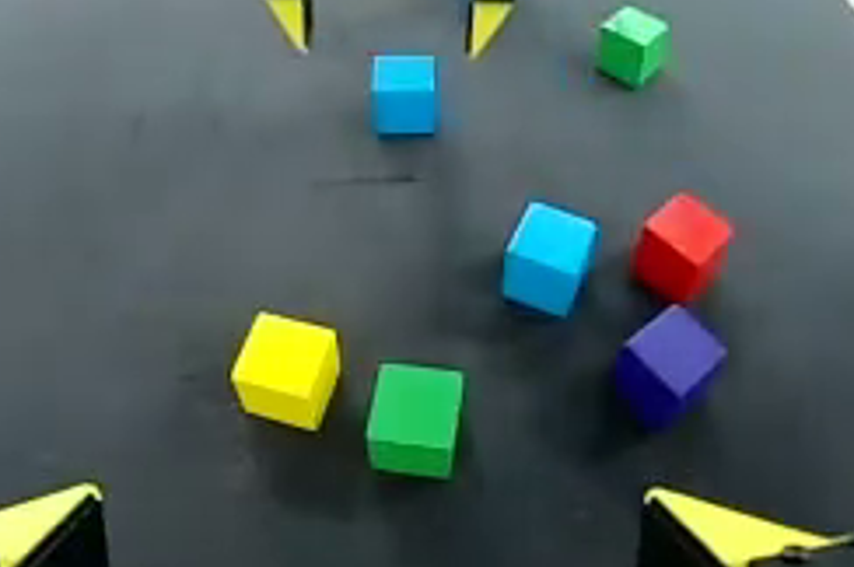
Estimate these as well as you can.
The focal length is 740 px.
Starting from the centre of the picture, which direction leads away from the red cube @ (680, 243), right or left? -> left
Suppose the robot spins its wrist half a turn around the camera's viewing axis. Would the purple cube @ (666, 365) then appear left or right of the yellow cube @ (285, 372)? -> left
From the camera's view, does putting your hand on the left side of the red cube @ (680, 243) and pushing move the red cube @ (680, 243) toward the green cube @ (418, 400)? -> no
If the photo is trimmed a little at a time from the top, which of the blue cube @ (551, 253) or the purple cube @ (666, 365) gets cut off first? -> the blue cube
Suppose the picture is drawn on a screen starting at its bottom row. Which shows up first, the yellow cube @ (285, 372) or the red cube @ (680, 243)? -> the yellow cube
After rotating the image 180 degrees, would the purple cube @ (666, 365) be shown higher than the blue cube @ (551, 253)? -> yes
